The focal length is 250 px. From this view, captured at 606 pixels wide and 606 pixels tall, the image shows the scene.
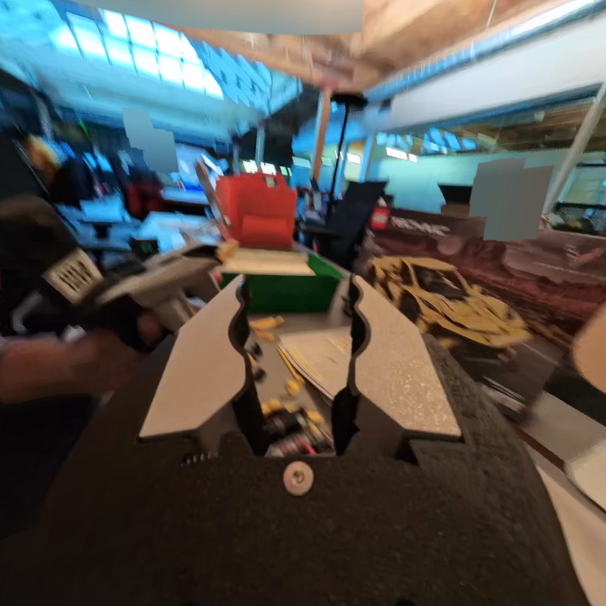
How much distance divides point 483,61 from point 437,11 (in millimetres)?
900

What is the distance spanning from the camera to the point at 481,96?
3595mm

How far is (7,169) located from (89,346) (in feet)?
8.308

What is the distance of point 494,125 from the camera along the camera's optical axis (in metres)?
3.576

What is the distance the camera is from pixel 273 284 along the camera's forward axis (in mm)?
535

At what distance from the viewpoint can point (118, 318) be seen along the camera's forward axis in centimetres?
18.3

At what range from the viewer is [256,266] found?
686 mm

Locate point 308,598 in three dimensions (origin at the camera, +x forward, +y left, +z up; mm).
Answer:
(37, -1, -43)

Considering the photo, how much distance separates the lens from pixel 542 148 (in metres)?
3.115

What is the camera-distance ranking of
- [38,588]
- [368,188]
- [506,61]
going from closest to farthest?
[38,588]
[368,188]
[506,61]

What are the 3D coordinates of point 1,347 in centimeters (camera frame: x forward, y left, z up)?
(25.7, 30.5, -4.5)

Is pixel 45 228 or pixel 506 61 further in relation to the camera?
pixel 506 61

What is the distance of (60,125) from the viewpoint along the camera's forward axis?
4.470 metres

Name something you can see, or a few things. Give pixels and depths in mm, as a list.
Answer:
- booklet [321, 354]: 451 mm
- green bin [288, 292]: 557 mm

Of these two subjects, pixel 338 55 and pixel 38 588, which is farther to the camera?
pixel 338 55

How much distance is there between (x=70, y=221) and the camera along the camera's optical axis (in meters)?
3.000

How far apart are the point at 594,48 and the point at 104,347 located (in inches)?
189.07

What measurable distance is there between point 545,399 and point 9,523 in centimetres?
66.8
